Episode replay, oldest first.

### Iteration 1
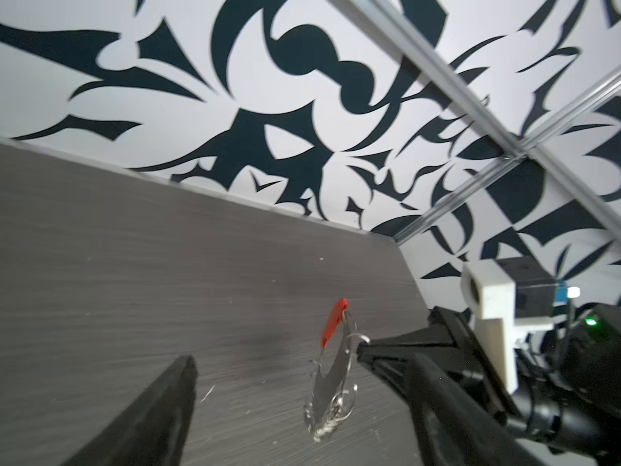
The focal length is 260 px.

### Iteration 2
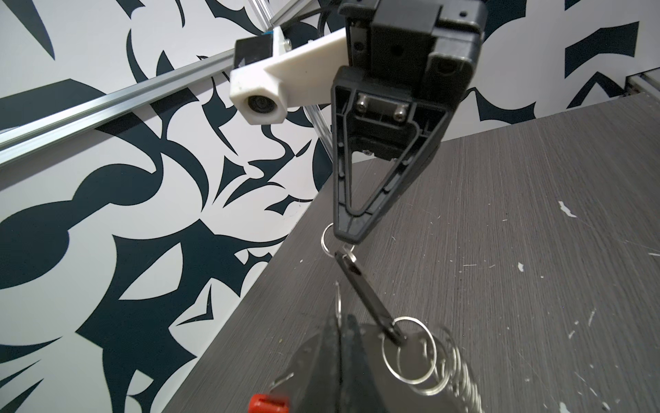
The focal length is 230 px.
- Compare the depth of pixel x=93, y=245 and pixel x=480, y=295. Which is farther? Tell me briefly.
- My answer is pixel x=93, y=245.
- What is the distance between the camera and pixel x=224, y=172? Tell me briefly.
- About 0.56 m from the camera.
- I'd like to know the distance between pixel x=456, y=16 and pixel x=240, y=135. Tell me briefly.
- Best guess: 0.59 m.
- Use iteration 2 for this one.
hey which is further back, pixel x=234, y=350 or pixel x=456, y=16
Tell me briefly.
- Pixel x=234, y=350.
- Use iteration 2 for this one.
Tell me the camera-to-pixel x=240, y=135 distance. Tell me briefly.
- 0.60 m.
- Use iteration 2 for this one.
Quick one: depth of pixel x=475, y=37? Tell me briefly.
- Maybe 0.10 m.
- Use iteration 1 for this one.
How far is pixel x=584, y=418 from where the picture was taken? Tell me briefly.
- It's about 0.22 m away.
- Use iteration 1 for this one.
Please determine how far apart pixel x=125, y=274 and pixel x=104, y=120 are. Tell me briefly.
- Straight line: 0.24 m.
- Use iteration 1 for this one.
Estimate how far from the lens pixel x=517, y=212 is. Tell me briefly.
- 0.74 m.
